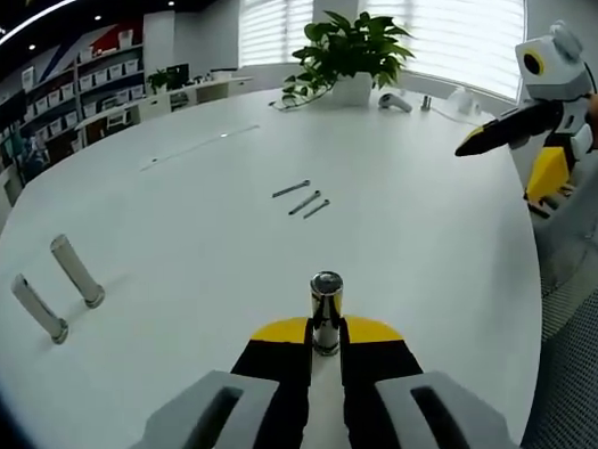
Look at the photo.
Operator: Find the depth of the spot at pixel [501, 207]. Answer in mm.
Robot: 250 millimeters.
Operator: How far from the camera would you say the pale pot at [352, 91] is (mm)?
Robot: 699 millimeters.
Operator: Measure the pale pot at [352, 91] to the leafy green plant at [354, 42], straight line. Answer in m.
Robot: 0.173 meters.
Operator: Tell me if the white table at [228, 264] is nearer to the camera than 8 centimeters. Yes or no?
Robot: No.
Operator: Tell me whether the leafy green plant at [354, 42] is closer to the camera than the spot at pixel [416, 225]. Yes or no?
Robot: No.
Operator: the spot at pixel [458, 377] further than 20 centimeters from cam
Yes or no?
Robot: No.
